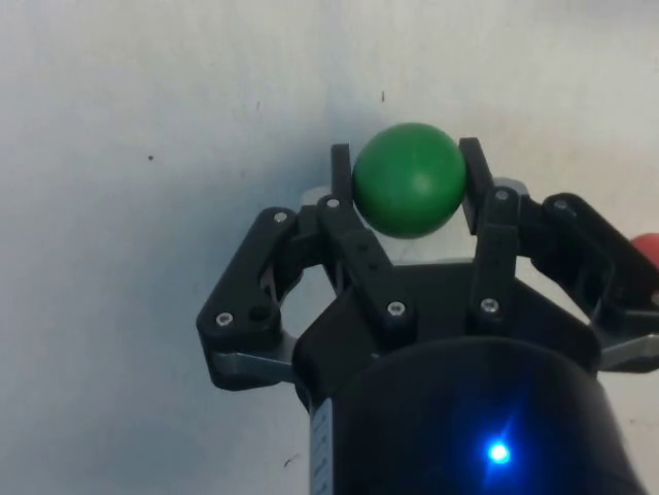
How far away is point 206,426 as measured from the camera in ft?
1.305

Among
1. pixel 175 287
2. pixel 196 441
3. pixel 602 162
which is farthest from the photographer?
pixel 196 441

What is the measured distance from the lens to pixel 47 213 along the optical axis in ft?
1.021

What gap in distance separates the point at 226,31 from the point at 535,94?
0.143 meters

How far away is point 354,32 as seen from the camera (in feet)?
0.893

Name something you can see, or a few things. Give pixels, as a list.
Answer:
- ball (409, 179)

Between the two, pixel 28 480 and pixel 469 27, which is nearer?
pixel 469 27

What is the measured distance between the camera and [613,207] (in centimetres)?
32.9

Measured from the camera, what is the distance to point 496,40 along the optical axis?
278mm

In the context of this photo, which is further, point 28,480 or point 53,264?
point 28,480

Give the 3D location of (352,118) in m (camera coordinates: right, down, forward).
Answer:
(0.010, -0.066, 0.293)

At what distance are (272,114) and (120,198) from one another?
0.087 meters

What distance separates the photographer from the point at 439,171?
199 millimetres

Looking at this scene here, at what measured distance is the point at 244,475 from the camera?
1.394 feet

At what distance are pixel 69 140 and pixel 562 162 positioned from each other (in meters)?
0.236

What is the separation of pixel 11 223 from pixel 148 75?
0.349 feet

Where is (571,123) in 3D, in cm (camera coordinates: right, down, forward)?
(11.5, -6.4, 30.1)

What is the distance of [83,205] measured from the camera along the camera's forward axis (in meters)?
0.310
